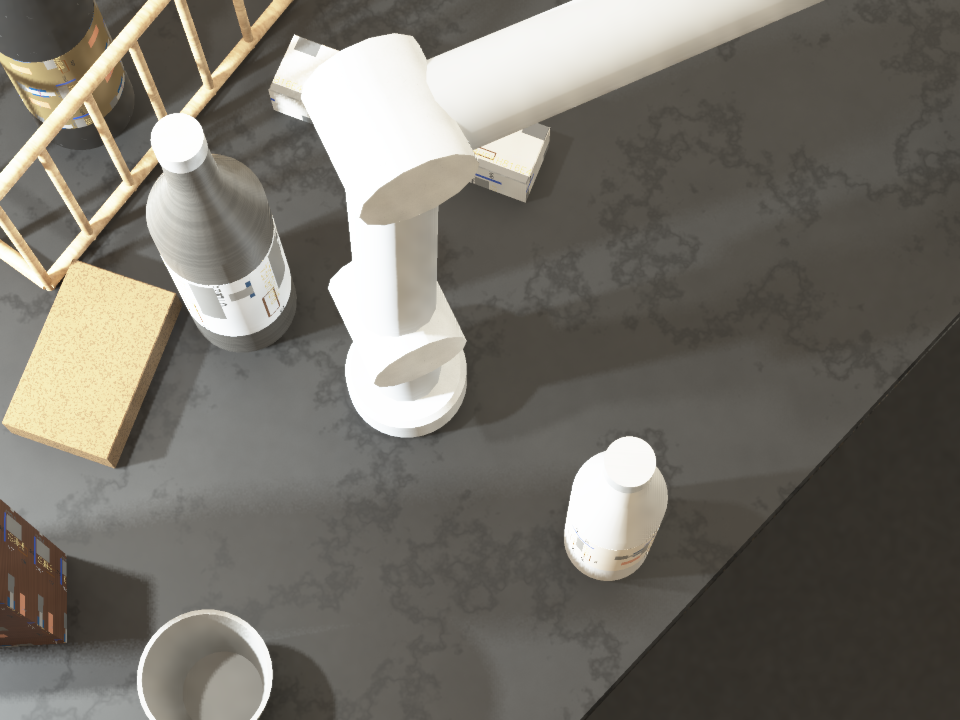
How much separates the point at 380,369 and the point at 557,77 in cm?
29.6

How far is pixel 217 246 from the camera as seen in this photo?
116.4 cm

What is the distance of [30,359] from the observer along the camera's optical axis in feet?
4.343

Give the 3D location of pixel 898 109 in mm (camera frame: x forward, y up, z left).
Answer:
(1404, 185, -310)

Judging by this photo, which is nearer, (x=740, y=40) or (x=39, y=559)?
(x=39, y=559)

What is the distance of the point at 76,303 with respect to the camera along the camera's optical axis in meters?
1.335

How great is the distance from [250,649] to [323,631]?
6.2cm

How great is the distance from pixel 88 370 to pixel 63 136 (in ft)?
0.593

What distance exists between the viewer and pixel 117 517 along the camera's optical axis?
132.2 centimetres

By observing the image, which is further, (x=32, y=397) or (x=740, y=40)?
(x=740, y=40)

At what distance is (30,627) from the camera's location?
4.012 ft

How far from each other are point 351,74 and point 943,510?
4.290 ft

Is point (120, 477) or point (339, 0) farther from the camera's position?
point (339, 0)

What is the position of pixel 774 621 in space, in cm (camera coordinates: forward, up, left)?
(201.4, -27.7, -31.3)

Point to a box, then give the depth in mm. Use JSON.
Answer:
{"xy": [93, 363], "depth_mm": 1323}

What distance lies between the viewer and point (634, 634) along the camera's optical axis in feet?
4.253

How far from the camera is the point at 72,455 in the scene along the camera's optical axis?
133.4 centimetres

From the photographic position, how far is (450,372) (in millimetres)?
1313
